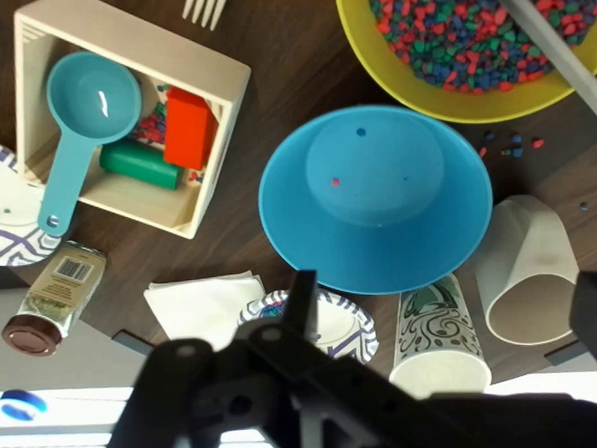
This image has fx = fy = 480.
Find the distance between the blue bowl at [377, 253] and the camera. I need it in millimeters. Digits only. 433
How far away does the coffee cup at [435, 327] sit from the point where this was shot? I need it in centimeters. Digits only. 41.1
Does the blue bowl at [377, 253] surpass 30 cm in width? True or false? false
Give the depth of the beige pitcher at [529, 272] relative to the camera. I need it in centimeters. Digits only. 35.2
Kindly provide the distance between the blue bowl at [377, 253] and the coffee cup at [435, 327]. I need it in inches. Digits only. 3.3
